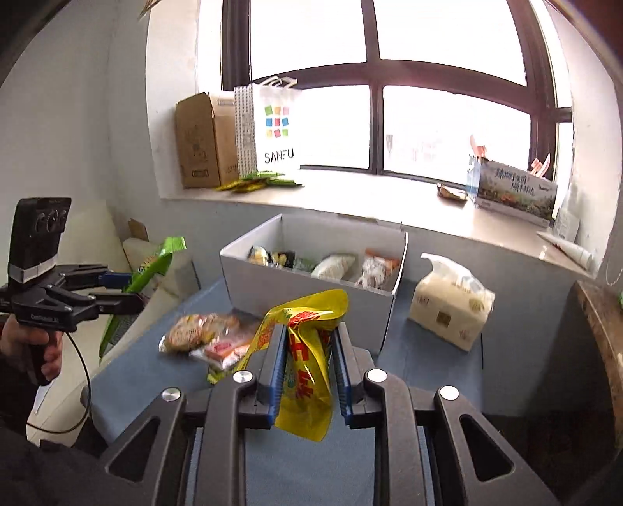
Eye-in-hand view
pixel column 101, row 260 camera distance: 945 mm.
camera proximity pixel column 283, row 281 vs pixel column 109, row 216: Pixel column 283, row 281.
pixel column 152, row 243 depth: 1041 mm.
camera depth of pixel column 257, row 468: 203 mm.
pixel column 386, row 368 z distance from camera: 321 mm.
